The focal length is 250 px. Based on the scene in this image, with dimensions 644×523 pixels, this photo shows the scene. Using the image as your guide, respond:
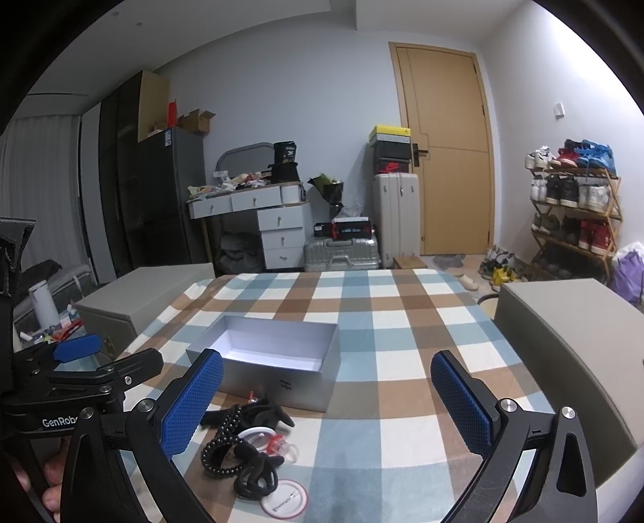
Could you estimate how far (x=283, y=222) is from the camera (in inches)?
68.58

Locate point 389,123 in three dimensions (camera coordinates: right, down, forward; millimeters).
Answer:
(527, -1349, 1791)

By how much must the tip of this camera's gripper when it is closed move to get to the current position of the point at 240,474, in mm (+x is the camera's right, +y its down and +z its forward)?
(-73, 123, 18)

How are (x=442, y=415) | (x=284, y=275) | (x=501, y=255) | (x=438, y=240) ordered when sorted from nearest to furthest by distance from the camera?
(x=442, y=415), (x=284, y=275), (x=501, y=255), (x=438, y=240)

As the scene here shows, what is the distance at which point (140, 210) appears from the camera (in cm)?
177.8

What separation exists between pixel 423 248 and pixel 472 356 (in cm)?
203.5

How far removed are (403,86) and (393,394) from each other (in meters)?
2.387

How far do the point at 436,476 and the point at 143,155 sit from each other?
259.2 centimetres

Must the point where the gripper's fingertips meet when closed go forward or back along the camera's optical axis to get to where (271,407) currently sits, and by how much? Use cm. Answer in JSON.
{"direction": "forward", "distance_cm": 8.8}

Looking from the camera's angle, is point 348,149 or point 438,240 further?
point 438,240

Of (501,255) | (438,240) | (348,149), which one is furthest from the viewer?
(438,240)

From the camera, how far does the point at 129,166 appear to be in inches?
64.91

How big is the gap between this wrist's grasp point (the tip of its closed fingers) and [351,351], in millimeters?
241

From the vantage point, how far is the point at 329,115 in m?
1.808

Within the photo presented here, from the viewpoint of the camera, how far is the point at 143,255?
196.9 cm

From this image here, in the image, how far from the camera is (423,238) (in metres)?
2.149

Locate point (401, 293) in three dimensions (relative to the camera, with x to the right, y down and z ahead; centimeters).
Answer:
(15.9, 3.0, 53.1)

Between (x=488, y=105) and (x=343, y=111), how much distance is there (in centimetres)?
144.5

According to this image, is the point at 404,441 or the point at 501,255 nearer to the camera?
the point at 404,441

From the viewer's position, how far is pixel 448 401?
0.277 feet

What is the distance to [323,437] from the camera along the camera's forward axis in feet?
0.718

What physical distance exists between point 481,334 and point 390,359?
6.65 inches

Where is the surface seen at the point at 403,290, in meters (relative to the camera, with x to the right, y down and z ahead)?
(0.168, 0.025, 0.545)

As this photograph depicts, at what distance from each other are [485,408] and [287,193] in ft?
5.880

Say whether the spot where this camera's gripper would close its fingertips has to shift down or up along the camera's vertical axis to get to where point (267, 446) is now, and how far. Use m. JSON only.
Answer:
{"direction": "down", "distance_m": 0.120}

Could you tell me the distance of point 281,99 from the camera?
1.771 meters

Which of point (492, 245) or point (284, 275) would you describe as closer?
point (284, 275)
